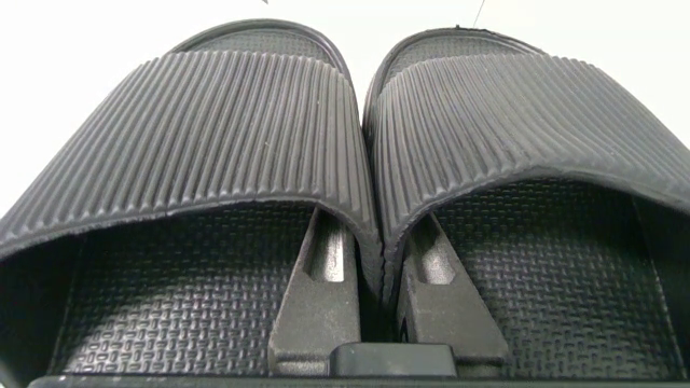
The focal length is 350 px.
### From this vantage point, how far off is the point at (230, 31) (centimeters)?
About 16.9cm.

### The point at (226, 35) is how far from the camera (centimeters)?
About 16.8cm.

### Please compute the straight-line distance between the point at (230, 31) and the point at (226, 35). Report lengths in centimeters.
About 0.3cm.

